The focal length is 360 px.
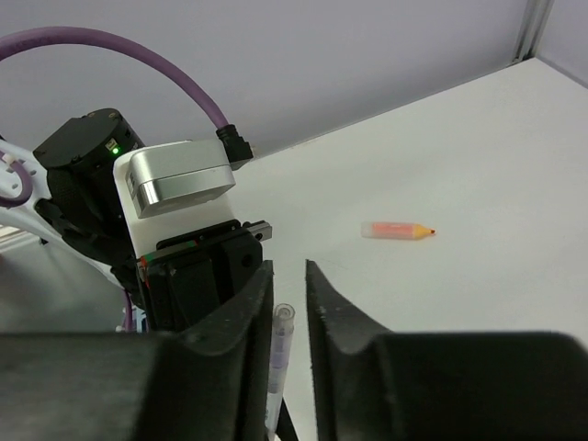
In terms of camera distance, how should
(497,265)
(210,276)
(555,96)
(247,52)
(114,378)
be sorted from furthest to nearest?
(555,96) > (247,52) > (497,265) > (210,276) > (114,378)

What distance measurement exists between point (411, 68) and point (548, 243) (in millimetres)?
412

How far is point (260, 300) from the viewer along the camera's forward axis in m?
0.102

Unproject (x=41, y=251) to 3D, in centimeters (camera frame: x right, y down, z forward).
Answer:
(-44.9, 5.4, 63.7)

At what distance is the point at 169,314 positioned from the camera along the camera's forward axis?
194 mm

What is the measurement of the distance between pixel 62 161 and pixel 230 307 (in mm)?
171

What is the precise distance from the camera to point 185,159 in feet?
0.501

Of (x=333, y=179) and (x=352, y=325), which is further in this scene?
(x=333, y=179)

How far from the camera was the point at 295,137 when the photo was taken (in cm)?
73.2

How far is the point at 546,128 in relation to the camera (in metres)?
0.588

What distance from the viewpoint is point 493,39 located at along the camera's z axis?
0.702m

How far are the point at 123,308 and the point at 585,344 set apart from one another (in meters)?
0.591

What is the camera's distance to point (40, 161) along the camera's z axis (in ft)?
0.706

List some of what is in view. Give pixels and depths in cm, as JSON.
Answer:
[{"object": "orange-ended pen", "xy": [397, 231], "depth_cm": 51.1}]

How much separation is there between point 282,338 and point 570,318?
1.406 ft

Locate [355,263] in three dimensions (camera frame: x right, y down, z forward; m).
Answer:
(0.088, 0.059, 0.505)

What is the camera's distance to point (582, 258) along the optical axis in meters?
0.447

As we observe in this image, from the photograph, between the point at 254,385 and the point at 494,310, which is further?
the point at 494,310
